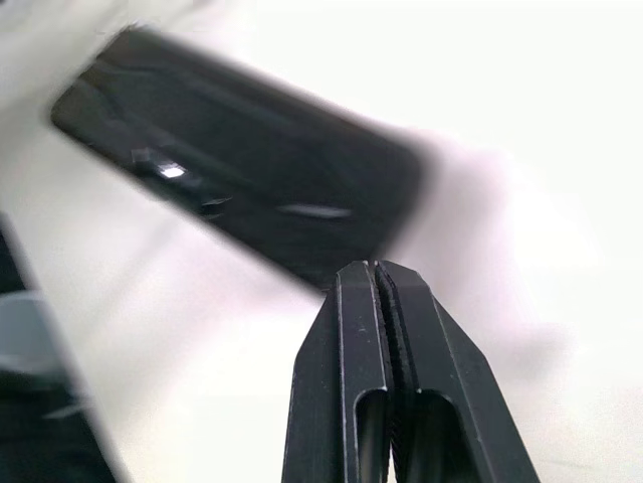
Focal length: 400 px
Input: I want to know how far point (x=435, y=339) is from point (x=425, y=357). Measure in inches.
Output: 0.2 in
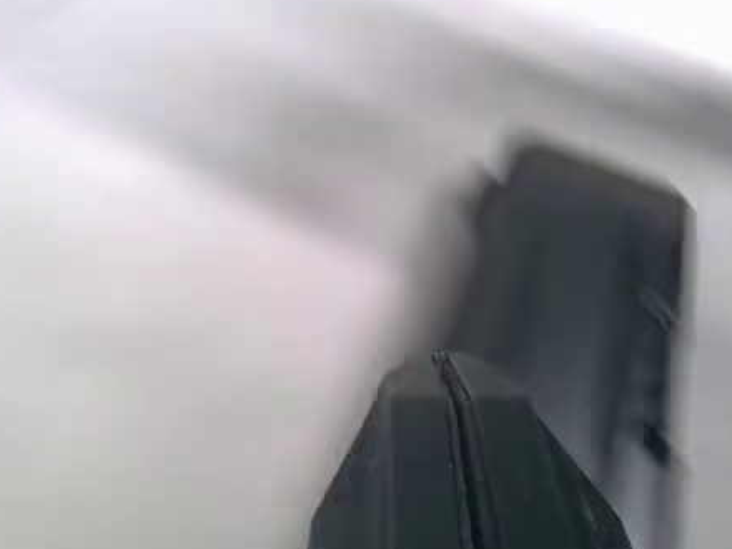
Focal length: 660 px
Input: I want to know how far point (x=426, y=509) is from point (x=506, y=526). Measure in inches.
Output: 0.3 in
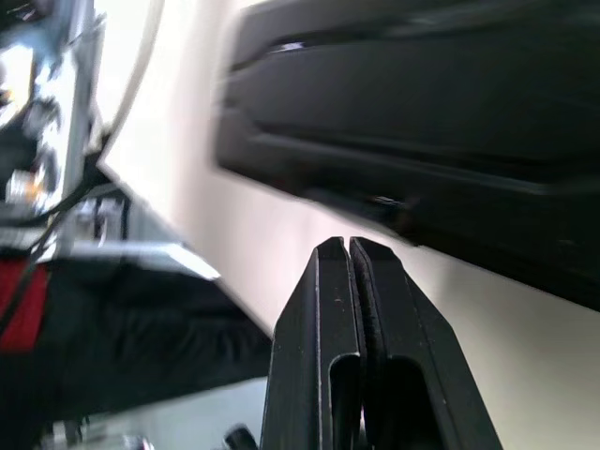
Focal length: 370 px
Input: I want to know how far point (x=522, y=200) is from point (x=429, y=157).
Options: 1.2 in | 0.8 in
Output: 0.8 in
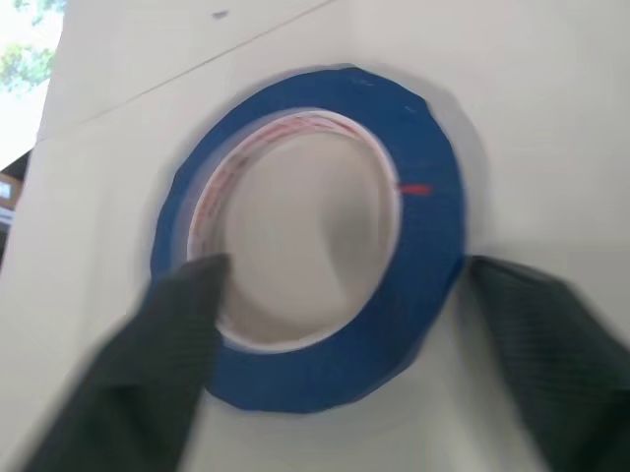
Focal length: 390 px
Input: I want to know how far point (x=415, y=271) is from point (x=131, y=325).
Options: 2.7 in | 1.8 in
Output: 2.7 in
